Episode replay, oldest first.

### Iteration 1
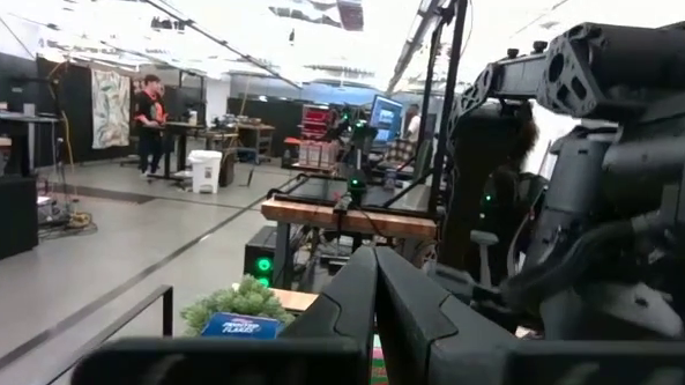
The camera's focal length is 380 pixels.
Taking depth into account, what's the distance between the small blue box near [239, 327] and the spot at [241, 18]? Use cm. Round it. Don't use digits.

Five hundred twenty-four centimetres

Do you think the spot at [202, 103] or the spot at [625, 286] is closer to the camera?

The spot at [625, 286]

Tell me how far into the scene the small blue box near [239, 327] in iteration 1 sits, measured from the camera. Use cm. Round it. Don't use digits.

Thirty-five centimetres


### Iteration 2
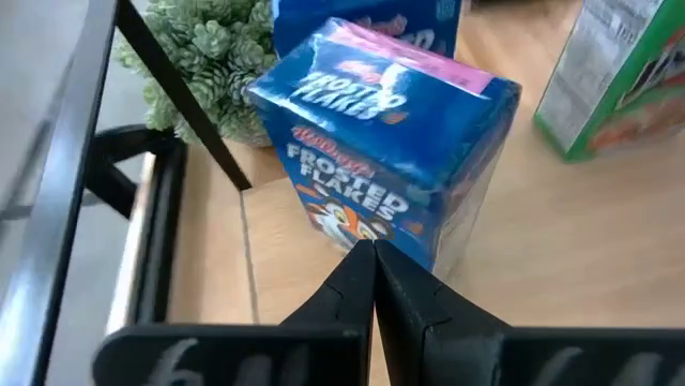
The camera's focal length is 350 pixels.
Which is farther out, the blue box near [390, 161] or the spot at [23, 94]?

The spot at [23, 94]

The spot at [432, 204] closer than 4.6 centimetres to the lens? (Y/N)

N

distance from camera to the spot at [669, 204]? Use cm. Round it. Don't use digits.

Twenty centimetres

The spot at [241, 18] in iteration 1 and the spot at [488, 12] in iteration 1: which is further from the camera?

The spot at [241, 18] in iteration 1

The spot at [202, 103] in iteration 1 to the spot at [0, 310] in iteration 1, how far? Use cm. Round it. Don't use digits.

Three hundred sixty-seven centimetres

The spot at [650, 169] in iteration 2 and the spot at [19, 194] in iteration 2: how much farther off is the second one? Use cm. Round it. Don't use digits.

One hundred twenty-six centimetres

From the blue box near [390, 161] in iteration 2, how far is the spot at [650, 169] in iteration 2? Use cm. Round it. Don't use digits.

Twenty-one centimetres

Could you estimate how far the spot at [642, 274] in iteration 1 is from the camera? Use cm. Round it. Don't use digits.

Twenty centimetres

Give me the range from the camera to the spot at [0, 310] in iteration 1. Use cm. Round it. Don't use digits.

Two hundred two centimetres

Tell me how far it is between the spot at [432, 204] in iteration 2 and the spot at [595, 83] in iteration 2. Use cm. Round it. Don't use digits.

Fifteen centimetres

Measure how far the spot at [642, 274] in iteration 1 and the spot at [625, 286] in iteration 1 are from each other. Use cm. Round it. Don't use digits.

One centimetre

